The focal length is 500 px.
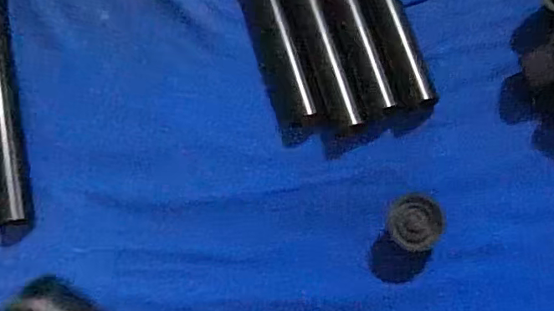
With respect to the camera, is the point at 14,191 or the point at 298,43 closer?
the point at 298,43

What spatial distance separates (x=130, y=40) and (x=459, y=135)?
27.2 centimetres

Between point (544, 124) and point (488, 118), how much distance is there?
37mm

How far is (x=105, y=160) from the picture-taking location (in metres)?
0.435

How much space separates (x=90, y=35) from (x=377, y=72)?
9.63 inches

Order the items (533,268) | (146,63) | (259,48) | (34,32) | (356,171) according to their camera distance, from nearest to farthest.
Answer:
(533,268)
(356,171)
(259,48)
(146,63)
(34,32)

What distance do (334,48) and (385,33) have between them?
0.124 ft

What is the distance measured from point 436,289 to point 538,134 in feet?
0.406

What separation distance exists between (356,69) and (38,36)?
27.8 centimetres

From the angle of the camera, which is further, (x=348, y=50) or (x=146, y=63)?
(x=146, y=63)

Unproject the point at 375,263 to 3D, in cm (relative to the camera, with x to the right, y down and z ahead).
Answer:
(6.9, 7.4, 34.1)

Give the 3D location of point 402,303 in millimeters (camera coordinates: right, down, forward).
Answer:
(85, 100, 330)

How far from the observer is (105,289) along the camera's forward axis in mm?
419

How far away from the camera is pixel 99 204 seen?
1.420ft

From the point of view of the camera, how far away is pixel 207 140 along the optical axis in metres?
0.399

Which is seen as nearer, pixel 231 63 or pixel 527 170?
pixel 527 170

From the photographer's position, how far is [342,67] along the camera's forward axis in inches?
13.63

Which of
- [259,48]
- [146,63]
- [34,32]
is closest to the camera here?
[259,48]

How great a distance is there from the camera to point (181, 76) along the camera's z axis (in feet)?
1.359

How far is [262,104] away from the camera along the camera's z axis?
0.381 m

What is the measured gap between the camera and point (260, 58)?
15.13 inches

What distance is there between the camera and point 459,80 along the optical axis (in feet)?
1.052

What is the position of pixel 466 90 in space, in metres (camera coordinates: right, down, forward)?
(0.127, -0.044, 0.318)
